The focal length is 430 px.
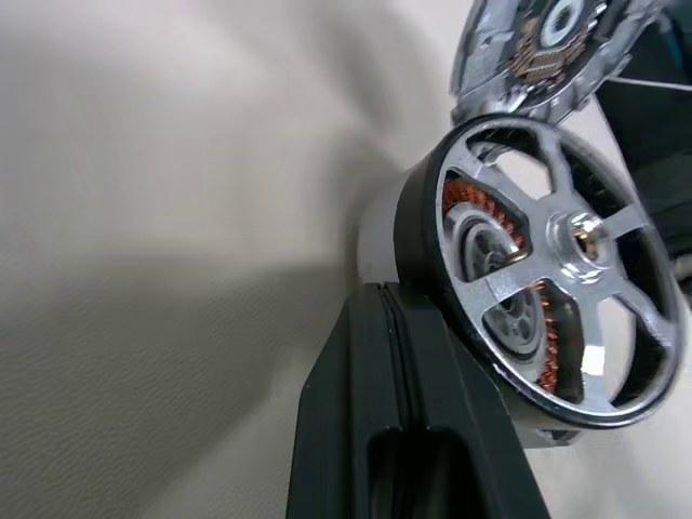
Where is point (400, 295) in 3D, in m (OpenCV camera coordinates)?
(0.011, 0.007, 0.086)

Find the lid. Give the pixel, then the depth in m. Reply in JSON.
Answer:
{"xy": [547, 49], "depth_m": 0.135}

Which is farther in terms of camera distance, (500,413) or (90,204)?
(90,204)

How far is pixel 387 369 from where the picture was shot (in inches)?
2.56

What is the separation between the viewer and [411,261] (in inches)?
3.99

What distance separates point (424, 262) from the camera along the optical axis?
9.7cm

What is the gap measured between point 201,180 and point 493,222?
7.8cm

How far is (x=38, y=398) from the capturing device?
0.216 ft

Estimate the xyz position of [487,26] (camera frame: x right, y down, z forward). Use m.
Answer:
(0.036, -0.061, 0.110)

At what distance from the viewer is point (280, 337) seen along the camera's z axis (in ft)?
0.327

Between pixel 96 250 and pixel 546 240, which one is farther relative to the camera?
pixel 546 240

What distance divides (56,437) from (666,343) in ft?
0.438

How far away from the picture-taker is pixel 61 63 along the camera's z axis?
0.087 meters

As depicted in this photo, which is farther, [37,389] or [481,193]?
[481,193]

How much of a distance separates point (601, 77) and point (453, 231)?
0.100 m

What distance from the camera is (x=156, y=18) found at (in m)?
0.108

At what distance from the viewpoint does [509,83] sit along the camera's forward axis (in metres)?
0.132

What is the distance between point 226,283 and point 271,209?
0.026 meters
